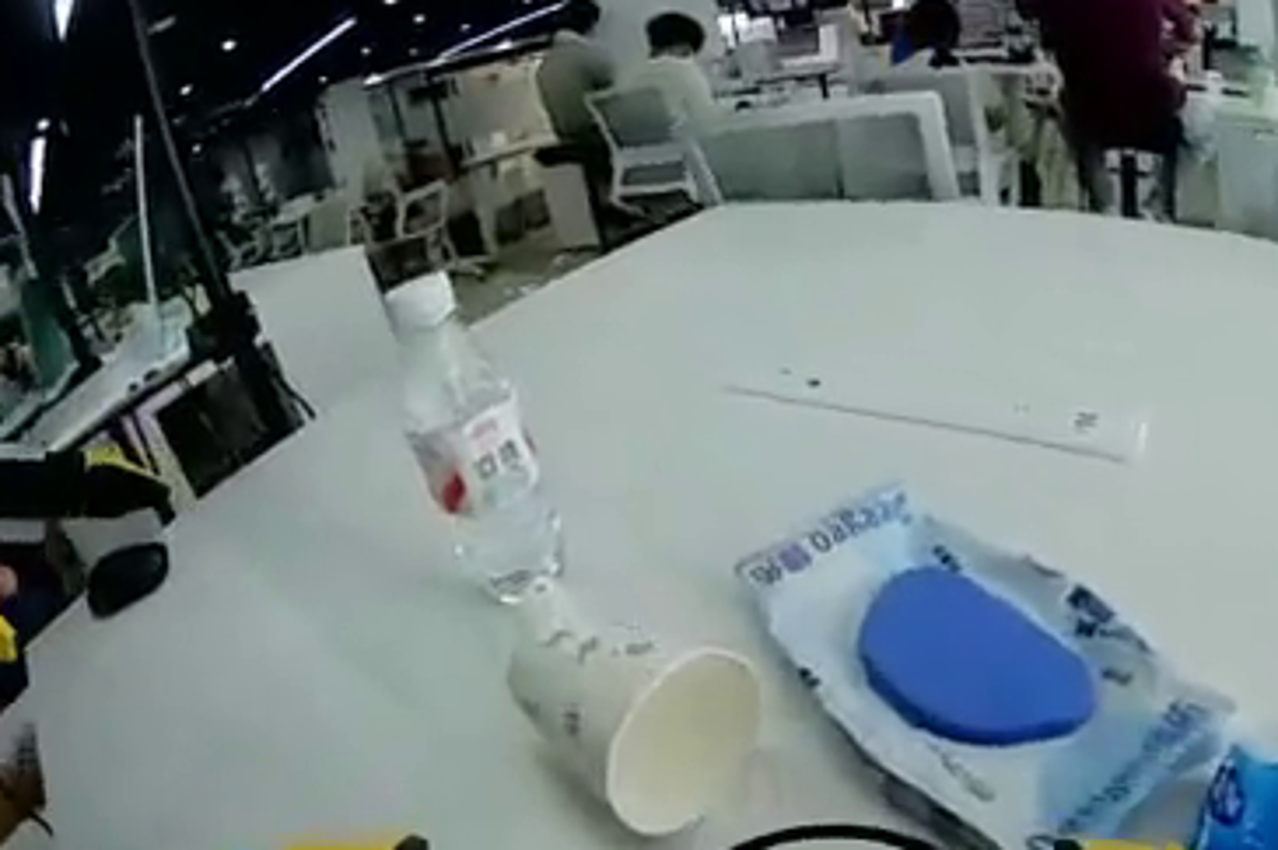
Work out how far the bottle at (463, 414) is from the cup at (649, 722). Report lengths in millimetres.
Approximately 184 millimetres.
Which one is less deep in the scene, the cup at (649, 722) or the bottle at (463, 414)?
I'd say the cup.
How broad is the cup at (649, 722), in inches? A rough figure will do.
Close to 2 inches.
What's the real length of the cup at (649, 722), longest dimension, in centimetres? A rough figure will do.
10 centimetres end to end.
